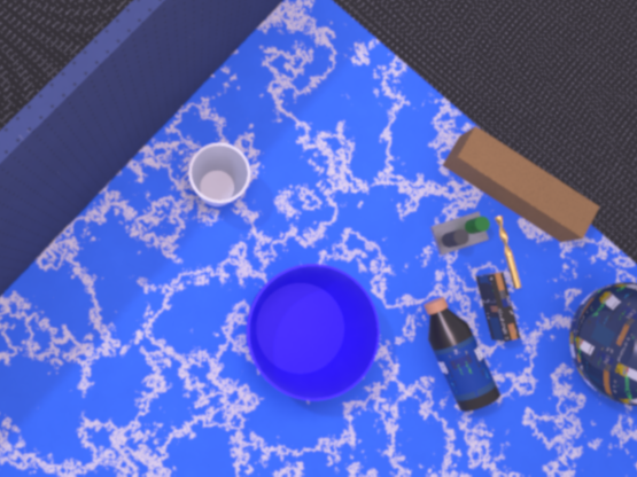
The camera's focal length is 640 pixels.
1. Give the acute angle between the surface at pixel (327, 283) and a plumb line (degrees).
16°
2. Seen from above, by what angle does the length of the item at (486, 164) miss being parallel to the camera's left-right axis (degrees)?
32°
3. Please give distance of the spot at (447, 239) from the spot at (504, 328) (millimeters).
141 millimetres
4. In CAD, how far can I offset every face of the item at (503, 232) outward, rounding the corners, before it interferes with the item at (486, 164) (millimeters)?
17 millimetres
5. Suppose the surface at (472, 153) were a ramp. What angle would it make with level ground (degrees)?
0°
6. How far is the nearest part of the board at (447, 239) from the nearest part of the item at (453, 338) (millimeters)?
62 millimetres
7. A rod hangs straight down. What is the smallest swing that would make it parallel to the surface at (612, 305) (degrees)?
54°
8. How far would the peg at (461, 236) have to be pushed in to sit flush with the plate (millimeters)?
44 millimetres
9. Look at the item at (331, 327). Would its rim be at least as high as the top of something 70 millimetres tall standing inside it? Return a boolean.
true
